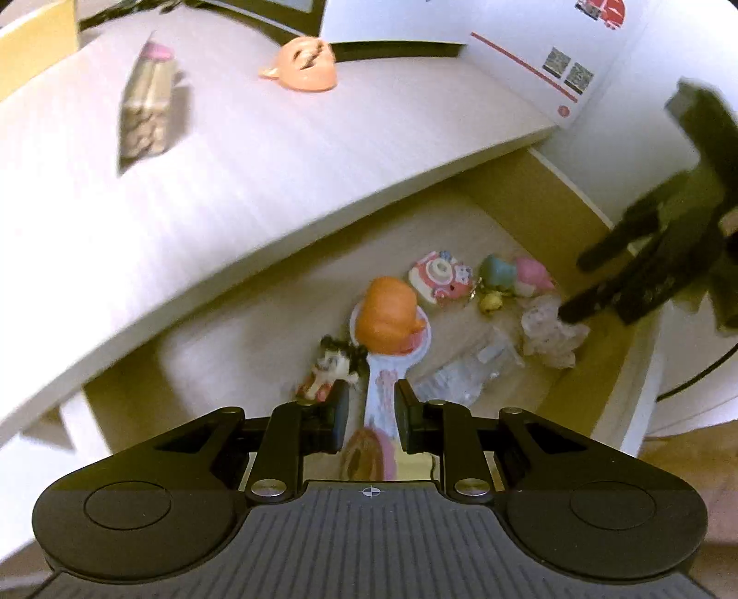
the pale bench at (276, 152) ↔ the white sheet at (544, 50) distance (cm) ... 33.0
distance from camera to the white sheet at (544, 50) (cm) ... 27.1
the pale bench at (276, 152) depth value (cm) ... 18.7
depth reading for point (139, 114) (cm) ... 13.3
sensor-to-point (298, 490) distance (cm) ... 6.0
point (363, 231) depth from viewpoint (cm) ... 33.6
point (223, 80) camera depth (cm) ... 22.1
